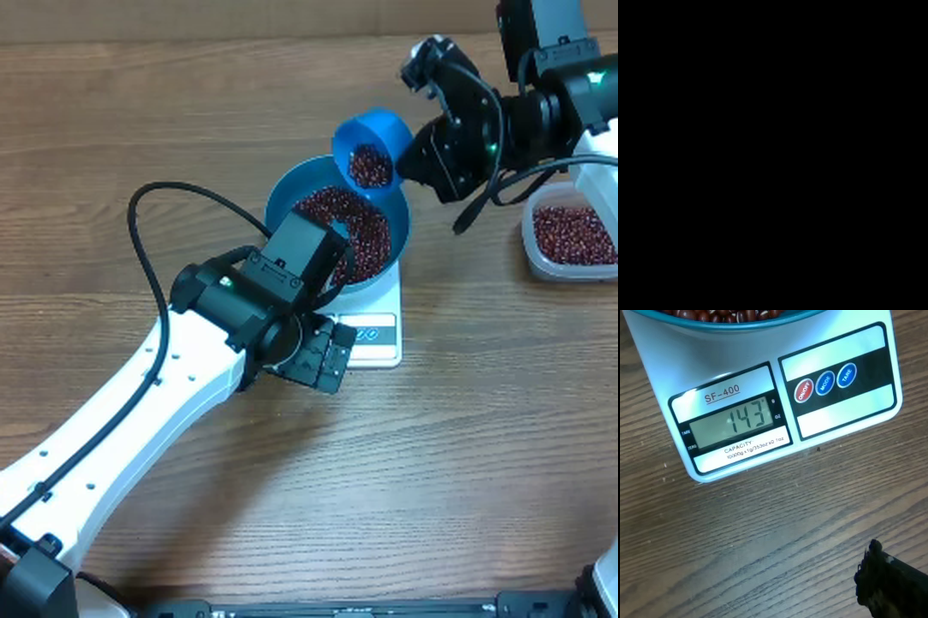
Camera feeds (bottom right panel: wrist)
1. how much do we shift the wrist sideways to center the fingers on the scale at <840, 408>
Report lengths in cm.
Right: 7.0 cm
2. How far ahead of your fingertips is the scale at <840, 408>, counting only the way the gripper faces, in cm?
11.0 cm
